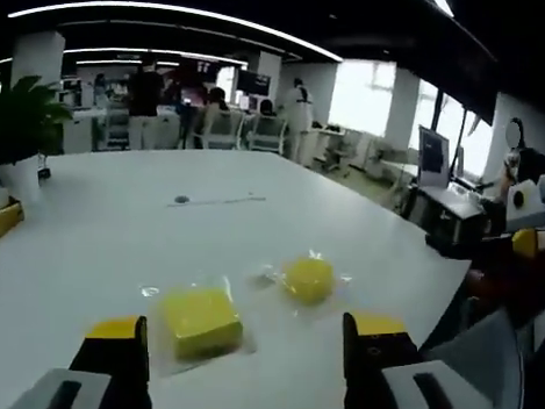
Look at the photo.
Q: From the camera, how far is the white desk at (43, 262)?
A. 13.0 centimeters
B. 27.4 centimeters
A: B. 27.4 centimeters
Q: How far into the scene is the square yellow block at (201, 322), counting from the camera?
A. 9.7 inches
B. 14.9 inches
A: A. 9.7 inches
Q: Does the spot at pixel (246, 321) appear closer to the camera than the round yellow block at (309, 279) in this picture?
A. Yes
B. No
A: A. Yes
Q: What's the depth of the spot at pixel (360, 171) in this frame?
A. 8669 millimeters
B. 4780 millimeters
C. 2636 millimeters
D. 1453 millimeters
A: B. 4780 millimeters
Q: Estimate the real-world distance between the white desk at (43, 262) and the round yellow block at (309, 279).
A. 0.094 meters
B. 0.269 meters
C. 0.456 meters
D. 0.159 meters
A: C. 0.456 meters
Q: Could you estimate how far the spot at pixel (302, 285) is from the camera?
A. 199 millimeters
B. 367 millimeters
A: B. 367 millimeters
